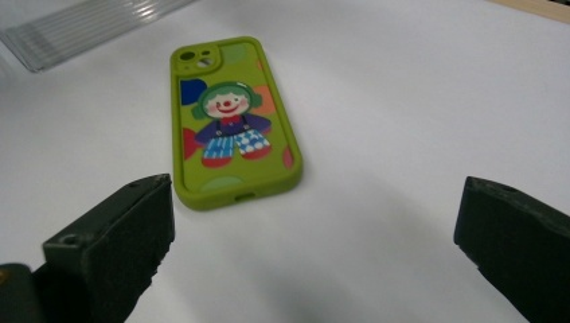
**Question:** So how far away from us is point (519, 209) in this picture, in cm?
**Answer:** 7.0

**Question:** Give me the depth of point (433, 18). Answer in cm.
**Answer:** 27.7

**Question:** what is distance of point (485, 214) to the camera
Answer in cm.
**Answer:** 7.9

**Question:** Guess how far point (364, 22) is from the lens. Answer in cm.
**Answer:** 27.8

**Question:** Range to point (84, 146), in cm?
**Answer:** 20.2

